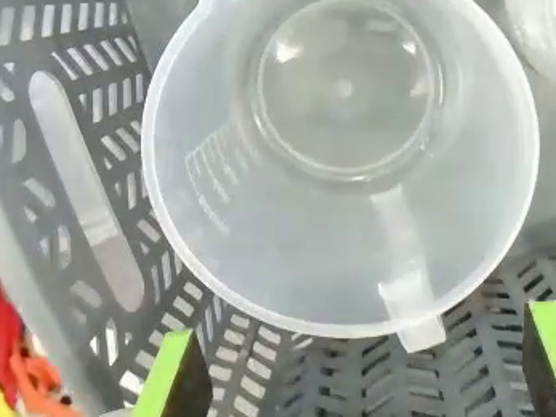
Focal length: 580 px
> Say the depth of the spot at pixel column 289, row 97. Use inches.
approximately 9.6 inches
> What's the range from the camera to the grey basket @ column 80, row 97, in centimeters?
approximately 19.1 centimeters
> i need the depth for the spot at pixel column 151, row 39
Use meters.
approximately 0.242 meters
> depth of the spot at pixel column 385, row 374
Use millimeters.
approximately 217 millimeters
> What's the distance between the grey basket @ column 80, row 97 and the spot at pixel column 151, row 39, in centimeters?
approximately 6.3 centimeters
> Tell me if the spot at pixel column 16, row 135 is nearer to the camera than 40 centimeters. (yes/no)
yes
